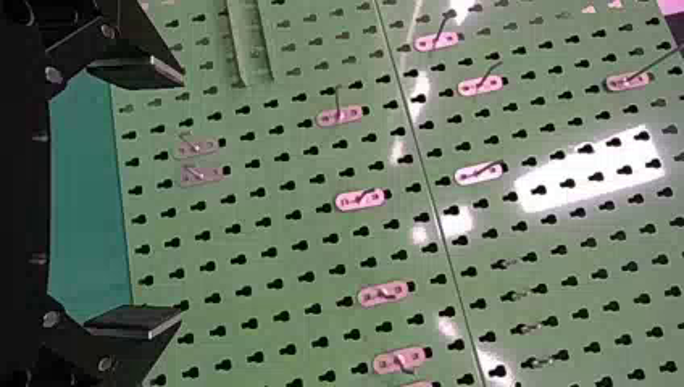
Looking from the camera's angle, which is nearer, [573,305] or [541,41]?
[573,305]

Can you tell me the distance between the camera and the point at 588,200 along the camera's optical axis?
0.65 m

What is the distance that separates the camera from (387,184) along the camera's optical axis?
0.65 m

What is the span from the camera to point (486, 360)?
596mm

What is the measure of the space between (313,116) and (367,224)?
23.5 cm

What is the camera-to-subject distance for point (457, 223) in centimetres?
63.9

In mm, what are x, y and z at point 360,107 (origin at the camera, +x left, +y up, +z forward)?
(-38, 174, 683)

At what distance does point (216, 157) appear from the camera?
66.7 centimetres

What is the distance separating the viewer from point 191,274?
0.62m

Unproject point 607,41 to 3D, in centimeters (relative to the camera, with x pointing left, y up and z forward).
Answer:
(-54.7, 31.8, 70.9)

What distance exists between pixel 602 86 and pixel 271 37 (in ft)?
2.19

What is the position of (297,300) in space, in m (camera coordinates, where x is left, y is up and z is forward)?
(0.077, -0.186, 0.616)

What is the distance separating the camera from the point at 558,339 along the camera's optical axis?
0.60m

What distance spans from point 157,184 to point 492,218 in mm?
632

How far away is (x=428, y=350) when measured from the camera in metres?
0.61

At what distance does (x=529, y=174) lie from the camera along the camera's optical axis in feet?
2.15

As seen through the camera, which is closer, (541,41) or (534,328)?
(534,328)

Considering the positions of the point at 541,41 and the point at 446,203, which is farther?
the point at 541,41

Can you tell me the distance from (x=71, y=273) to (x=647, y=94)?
1065 millimetres

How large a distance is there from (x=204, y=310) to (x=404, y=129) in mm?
497

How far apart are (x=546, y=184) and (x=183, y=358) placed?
728mm
